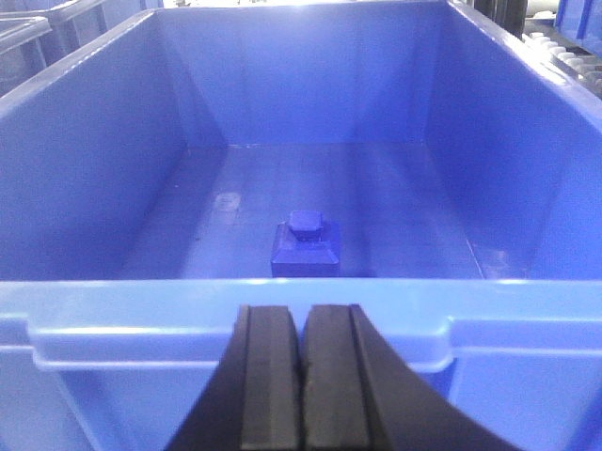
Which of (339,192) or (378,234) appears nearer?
(378,234)

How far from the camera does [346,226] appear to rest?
445mm

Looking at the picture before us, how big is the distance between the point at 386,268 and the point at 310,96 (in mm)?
260

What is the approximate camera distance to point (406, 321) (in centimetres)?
13.3

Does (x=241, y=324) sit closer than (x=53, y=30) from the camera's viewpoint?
Yes

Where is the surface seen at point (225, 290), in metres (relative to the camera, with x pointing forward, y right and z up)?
(0.145, -0.024, -0.026)

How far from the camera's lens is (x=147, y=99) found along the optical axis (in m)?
0.48

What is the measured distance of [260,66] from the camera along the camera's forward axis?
548 mm

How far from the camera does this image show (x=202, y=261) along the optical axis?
0.41 metres

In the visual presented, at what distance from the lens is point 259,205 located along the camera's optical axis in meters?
0.48

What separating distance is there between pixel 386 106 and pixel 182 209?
273 millimetres

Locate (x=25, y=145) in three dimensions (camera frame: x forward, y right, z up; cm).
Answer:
(28.9, -17.0, 3.9)

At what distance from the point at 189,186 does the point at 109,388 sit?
37.6 centimetres

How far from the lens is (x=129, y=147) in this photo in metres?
0.44

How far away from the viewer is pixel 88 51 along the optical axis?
38.2cm

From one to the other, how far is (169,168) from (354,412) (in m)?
0.49

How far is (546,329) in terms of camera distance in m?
0.13

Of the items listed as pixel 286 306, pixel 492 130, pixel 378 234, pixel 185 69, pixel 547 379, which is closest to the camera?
pixel 286 306

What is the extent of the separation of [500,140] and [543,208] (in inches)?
3.23

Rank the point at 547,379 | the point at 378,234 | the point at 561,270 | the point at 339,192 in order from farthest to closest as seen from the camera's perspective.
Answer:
1. the point at 339,192
2. the point at 378,234
3. the point at 561,270
4. the point at 547,379

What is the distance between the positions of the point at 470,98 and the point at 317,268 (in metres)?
0.23

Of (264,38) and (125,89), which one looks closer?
(125,89)

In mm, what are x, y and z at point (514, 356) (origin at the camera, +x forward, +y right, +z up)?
(141, 64, -44)
